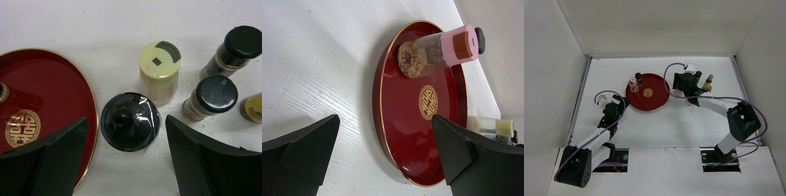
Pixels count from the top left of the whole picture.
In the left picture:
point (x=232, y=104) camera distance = 16 centimeters.
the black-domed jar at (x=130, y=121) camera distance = 14 centimeters.
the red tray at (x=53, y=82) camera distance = 31 centimeters.
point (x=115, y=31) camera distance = 32 centimeters.
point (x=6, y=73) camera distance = 32 centimeters.
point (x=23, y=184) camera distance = 6 centimeters.
